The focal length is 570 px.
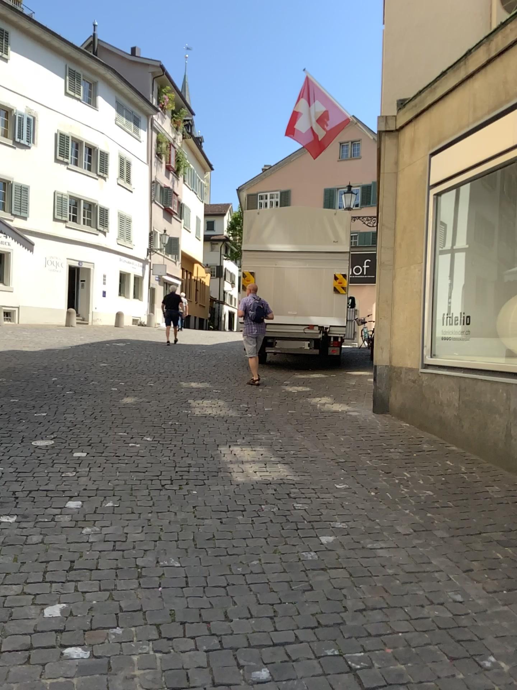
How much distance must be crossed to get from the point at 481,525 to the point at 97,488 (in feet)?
8.65

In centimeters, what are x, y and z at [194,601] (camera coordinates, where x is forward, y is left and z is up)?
(267, 31, -120)

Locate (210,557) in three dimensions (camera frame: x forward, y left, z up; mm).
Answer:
(3113, 269, -1167)

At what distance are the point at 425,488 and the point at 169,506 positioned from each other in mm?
1966

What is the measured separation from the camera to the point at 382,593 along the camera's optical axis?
285 cm

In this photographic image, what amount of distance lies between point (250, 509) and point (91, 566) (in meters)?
1.21

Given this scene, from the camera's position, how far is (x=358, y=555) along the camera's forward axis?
325 centimetres

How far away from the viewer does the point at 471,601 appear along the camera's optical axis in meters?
2.81

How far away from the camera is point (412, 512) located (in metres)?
3.92

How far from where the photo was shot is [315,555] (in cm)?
322

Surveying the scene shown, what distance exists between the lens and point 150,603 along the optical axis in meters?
2.62

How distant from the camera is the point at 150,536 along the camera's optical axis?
11.0ft

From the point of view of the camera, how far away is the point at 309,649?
2344mm

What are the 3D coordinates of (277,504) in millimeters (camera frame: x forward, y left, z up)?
(3973, -123, -1116)

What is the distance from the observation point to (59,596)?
8.63 feet
